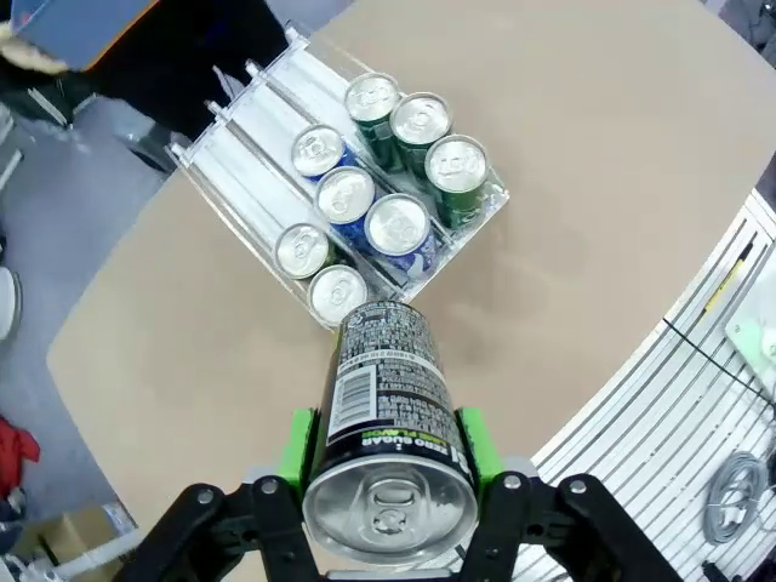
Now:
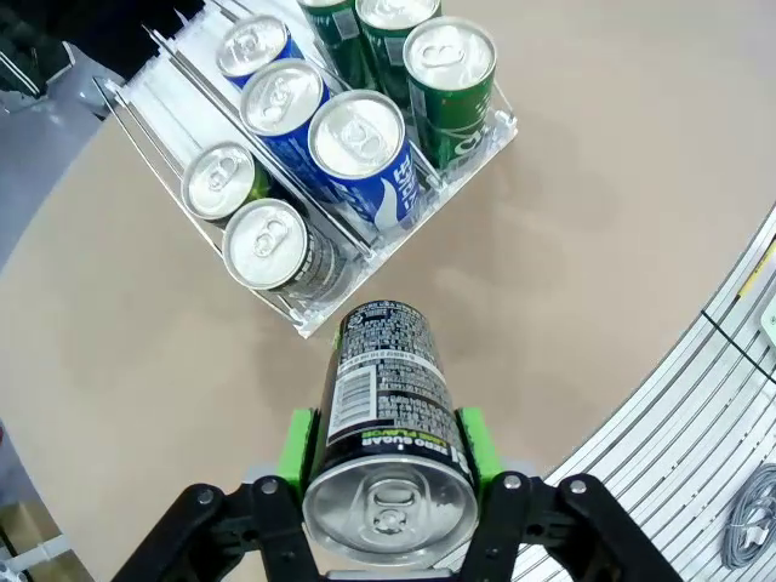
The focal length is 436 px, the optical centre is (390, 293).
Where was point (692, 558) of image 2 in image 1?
[676, 534]
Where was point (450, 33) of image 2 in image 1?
[457, 147]
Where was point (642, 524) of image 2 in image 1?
[626, 506]
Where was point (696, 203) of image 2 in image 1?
[653, 242]
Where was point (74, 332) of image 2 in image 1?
[157, 356]
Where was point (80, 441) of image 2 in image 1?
[162, 445]
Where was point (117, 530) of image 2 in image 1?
hidden
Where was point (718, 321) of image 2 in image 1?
[685, 333]
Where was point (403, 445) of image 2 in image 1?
moved
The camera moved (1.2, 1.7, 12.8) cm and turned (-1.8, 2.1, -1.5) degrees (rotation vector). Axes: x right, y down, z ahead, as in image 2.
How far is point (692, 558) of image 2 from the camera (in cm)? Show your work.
Match in image 1: (676, 534)
Lens distortion: too large to triangulate
Estimated depth ≈ 40.1 cm
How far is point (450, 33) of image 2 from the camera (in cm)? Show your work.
Match in image 1: (457, 147)
Lens distortion: too large to triangulate
Estimated depth ≈ 21.7 cm
